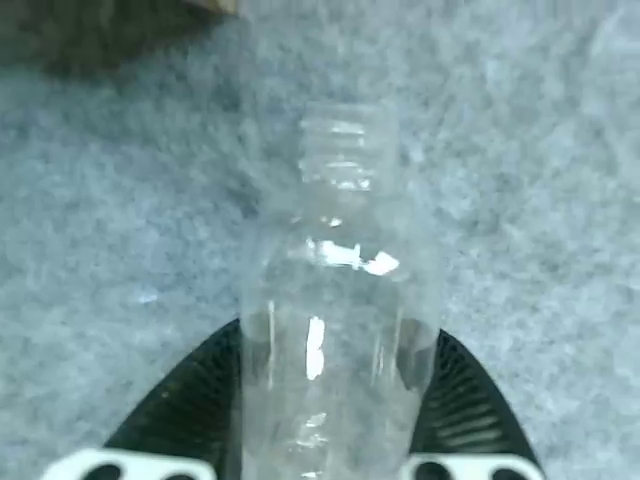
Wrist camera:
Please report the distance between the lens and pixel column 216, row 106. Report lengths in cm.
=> I'd say 10.0 centimetres.
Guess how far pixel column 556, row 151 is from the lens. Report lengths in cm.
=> 10.2 centimetres or so.
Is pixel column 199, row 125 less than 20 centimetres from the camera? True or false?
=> True.
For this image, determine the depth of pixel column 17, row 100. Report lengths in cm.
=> It's 10.1 centimetres away.
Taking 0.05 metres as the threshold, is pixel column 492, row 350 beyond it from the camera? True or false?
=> True.
